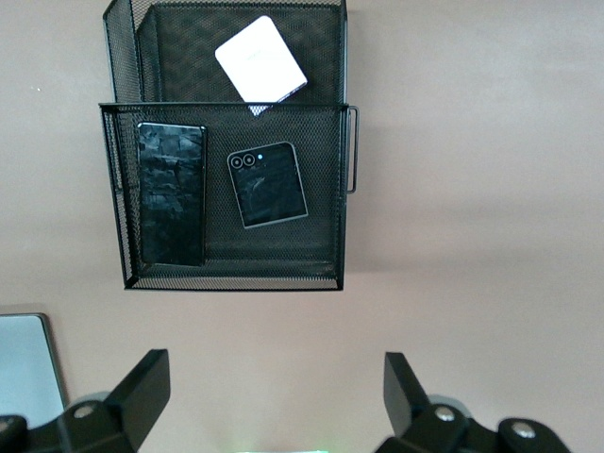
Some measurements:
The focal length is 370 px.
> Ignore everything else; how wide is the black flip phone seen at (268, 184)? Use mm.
The black flip phone seen at (268, 184): about 70 mm.
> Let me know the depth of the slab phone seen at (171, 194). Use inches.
15.6 in.
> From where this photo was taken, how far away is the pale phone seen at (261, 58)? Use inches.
The camera is 18.9 in from the pale phone seen at (261, 58).
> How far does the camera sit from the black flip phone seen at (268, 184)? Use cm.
The camera is 38.9 cm from the black flip phone seen at (268, 184).
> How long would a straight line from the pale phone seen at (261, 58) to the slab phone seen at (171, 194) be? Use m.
That's roughly 0.225 m.
